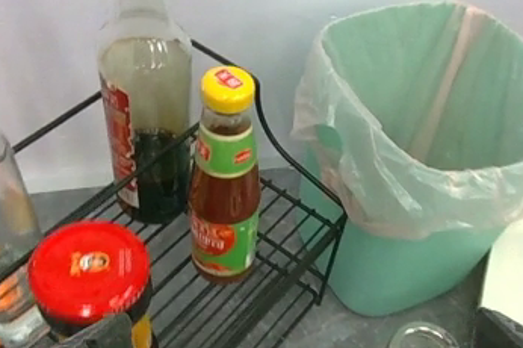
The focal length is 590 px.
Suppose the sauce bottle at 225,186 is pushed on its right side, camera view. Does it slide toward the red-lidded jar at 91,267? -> Yes
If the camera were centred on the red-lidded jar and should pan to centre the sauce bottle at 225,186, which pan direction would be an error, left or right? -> Left
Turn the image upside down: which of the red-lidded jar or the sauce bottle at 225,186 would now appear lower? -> The sauce bottle
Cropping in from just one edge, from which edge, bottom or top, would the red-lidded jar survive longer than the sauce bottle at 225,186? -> Top
